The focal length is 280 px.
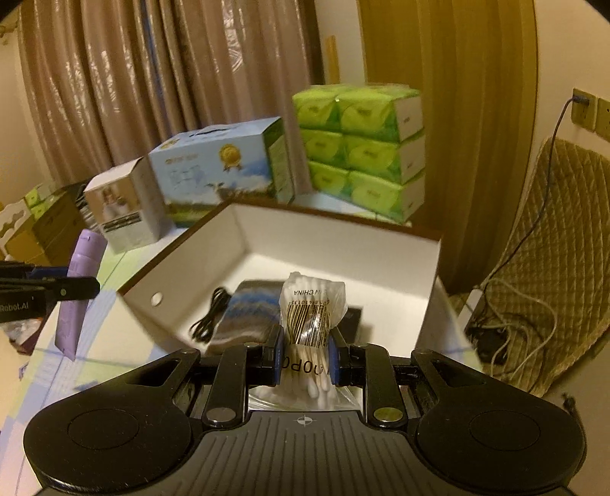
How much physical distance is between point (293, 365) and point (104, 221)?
0.628 m

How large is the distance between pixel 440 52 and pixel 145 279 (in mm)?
711

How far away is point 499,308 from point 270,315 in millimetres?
702

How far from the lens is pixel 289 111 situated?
127.4 cm

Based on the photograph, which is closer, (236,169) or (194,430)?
(194,430)

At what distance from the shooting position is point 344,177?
22.65 inches

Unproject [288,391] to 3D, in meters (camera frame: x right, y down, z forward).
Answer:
(-0.006, 0.056, 0.116)

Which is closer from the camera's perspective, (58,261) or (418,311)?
(418,311)

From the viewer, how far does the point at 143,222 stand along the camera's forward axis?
564 millimetres

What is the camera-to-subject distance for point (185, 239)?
391 millimetres

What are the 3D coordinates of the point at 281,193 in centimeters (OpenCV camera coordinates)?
(-4.4, -14.3, 56.8)

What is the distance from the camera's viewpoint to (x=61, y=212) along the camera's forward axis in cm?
97.2

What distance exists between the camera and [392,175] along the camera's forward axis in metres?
0.477

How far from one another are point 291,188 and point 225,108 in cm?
92.9

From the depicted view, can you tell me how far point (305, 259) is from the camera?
454 millimetres

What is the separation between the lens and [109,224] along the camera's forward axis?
54.2 cm

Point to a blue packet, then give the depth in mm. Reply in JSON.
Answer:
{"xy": [250, 309], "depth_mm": 369}

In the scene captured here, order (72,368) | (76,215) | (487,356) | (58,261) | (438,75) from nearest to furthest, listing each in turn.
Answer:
(72,368), (438,75), (487,356), (58,261), (76,215)

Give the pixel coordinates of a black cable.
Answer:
(210, 317)
